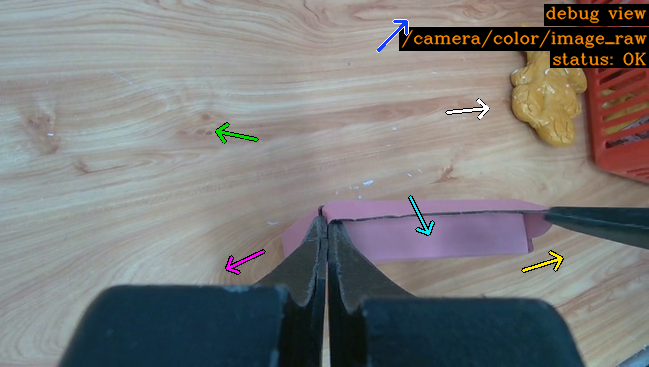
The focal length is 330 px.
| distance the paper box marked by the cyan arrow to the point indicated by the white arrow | 7.9 inches |
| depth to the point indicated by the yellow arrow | 11.8 inches |
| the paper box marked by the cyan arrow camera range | 6.5 inches |
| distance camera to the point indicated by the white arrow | 12.2 inches |
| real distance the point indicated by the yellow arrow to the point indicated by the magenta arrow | 11.5 inches |
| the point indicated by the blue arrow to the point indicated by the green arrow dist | 7.9 inches |
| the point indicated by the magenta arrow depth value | 8.2 inches |
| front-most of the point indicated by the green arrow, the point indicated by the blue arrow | The point indicated by the green arrow |
